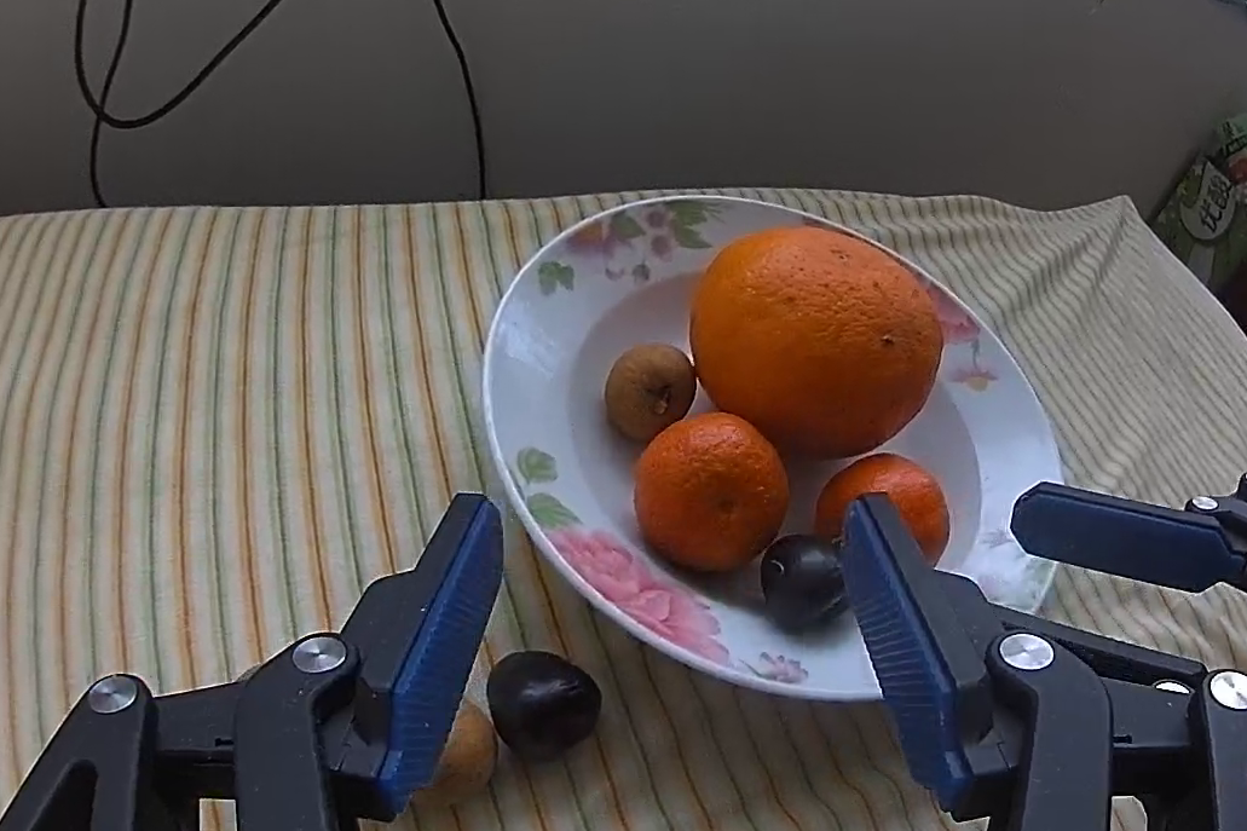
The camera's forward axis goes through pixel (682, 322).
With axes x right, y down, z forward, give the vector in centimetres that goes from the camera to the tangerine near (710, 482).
(0.9, 3.9, 17.5)
